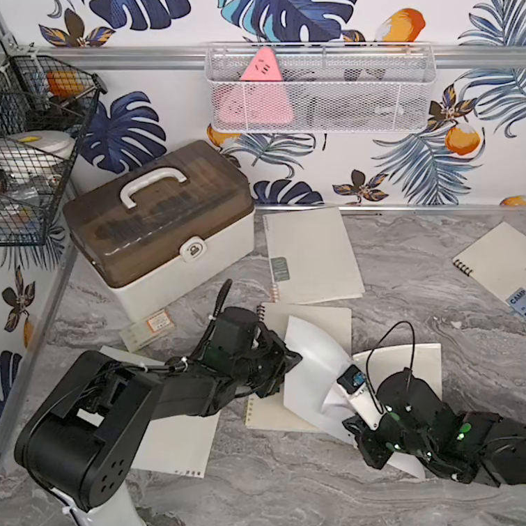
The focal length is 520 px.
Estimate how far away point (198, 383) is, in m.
0.660
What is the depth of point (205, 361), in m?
0.773
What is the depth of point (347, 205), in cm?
128.0
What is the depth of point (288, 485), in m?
0.849
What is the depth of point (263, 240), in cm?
117.4
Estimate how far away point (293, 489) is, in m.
0.844
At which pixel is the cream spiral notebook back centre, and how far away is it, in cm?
(310, 258), 114.1 cm
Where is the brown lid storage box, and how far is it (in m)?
(155, 229), 0.919 m
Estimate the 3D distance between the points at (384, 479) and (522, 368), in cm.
34.7
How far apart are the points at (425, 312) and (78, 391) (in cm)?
72.5
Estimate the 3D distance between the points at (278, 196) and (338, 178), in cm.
15.4
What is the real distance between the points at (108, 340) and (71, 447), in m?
0.564
